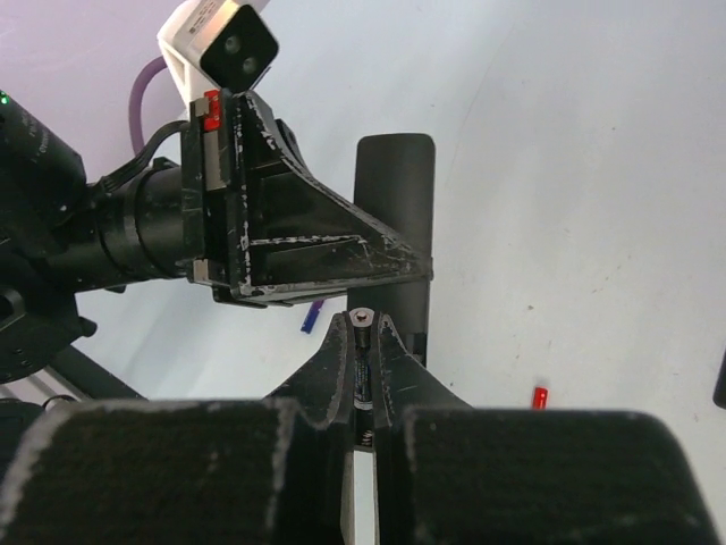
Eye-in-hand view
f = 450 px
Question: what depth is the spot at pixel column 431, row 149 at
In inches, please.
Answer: approximately 9.0 in

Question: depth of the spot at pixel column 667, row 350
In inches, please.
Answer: approximately 13.8 in

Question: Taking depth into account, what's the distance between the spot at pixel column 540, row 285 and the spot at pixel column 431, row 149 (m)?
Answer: approximately 0.225 m

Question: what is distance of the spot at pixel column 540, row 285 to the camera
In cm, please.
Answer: approximately 40.1 cm

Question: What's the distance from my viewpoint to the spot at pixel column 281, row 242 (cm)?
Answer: approximately 20.9 cm

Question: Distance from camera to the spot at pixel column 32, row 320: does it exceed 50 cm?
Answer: no

